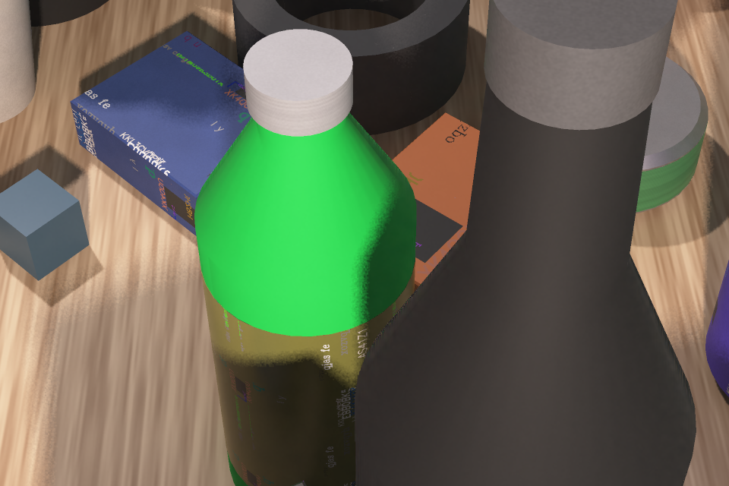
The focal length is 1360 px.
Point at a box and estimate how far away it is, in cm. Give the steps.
Location: (166, 121)
Endpoints: (124, 179), (222, 55)
Apparent size = √((222 − 124)² + (179 − 55)²) = 158 px
Actual size ≈ 7.3 cm
Depth = focal length × actual size / apparent size = 1360 × 7.3 / 158 = 62.8 cm
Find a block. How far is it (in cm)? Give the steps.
Location: (40, 225)
Endpoints: (11, 186), (65, 261)
Apparent size = √((65 − 11)² + (261 − 186)²) = 92 px
Actual size ≈ 3.9 cm
Depth = focal length × actual size / apparent size = 1360 × 3.9 / 92 = 57.7 cm
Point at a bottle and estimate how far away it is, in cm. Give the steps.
Location: (300, 263)
Endpoints: (200, 257), (414, 257)
Apparent size = 414 − 200 = 214 px
Actual size ≈ 6.5 cm
Depth = focal length × actual size / apparent size = 1360 × 6.5 / 214 = 41.3 cm
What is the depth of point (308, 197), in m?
0.384
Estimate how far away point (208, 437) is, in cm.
52.1
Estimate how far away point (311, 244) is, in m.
0.389
